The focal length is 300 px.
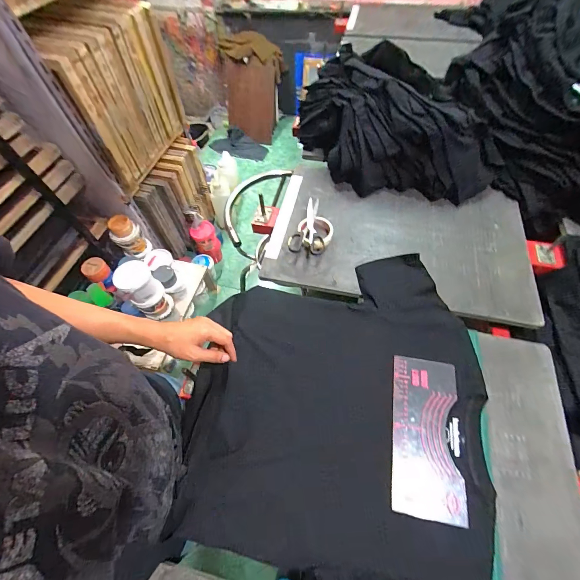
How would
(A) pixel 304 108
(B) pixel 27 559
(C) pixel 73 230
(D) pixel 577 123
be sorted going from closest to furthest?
(B) pixel 27 559 < (D) pixel 577 123 < (A) pixel 304 108 < (C) pixel 73 230

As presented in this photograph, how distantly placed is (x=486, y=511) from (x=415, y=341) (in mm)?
293

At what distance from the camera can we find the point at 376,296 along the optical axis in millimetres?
697

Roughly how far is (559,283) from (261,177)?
1.034 metres

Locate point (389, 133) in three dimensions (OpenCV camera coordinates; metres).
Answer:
(0.275, -0.432, 0.820)

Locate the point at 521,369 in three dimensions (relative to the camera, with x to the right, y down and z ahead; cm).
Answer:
(46.0, 15.8, 59.1)

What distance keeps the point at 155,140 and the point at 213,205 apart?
0.593 metres

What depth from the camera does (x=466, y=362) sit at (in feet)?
1.948

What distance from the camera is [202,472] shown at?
0.505 meters

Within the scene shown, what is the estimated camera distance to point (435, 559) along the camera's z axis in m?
0.447

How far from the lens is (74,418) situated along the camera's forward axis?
0.796 feet

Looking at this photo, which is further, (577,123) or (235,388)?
(577,123)

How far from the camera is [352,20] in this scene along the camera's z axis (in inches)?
61.52

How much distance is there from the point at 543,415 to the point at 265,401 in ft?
1.708

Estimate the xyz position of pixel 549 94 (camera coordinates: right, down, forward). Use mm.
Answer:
(687, -518, 786)

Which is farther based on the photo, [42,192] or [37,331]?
[42,192]

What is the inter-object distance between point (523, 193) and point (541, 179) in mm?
50

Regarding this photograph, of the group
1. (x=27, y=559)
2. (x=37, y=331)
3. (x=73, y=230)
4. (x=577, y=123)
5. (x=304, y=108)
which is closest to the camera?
(x=27, y=559)

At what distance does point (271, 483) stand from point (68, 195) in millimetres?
1309

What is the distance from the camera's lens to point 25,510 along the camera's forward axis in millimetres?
182

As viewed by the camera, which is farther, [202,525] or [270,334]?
[270,334]

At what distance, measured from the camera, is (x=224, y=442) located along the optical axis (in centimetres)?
53.5

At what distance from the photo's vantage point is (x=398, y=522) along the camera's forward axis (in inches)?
18.42
